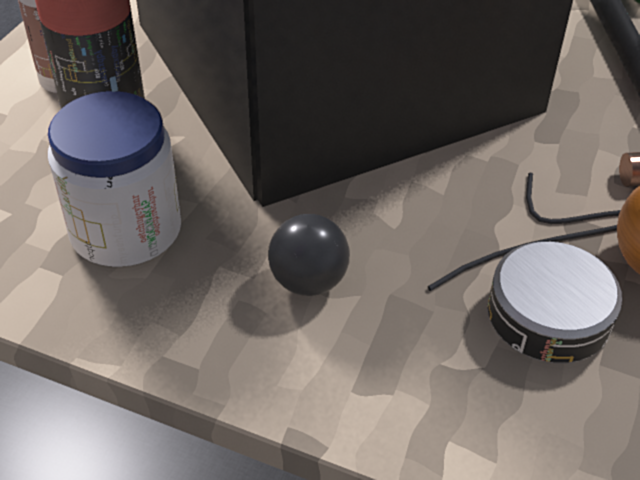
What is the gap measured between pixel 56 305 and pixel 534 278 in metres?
0.328

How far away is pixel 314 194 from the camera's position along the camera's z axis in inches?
28.63

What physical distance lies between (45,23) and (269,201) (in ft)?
0.681

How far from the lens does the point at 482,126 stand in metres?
0.774

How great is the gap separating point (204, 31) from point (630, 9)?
454 millimetres

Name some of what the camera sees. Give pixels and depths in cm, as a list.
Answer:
- jar [114,178]: 61.0 cm

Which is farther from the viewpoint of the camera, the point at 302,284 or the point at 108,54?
the point at 108,54

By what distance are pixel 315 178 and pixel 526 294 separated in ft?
0.641

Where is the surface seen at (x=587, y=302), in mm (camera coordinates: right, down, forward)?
(175, 41, 610)

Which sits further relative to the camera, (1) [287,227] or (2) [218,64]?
(2) [218,64]

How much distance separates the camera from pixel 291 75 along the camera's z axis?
0.640 metres

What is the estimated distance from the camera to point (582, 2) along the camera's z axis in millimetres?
921

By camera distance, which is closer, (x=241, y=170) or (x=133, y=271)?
(x=133, y=271)

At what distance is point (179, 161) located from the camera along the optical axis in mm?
751

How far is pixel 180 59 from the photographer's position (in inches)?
30.89

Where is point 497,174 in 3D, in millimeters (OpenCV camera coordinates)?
(142, -52, 746)

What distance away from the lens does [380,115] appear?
0.708m

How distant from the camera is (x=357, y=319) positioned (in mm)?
642
